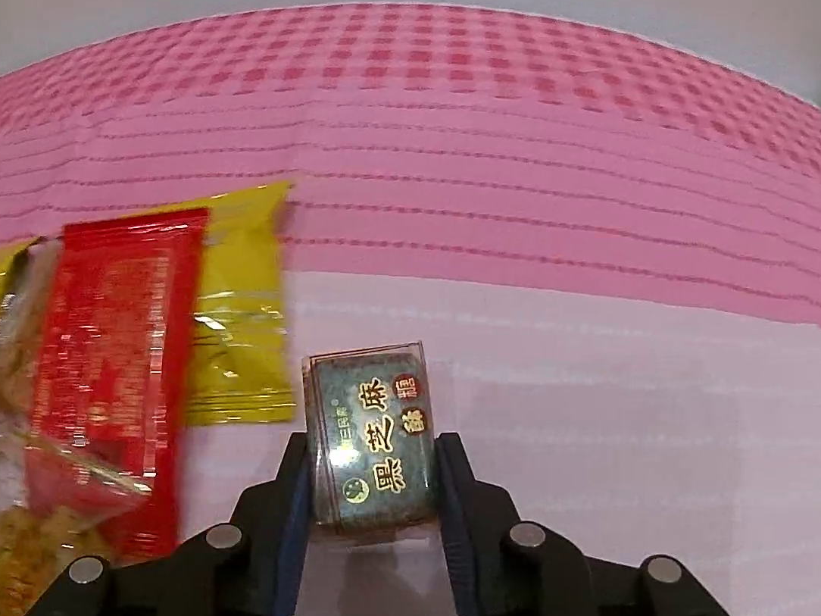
Q: If you nudge a selection box from the small grey-green sesame cake packet at x=366, y=400 to the red pack on this image using arrow keys, do you press left or right?
A: left
Q: If the arm picks up objects in order from the left of the image to the right, which does it grab first, the red pack or the small grey-green sesame cake packet at x=366, y=400?
A: the red pack
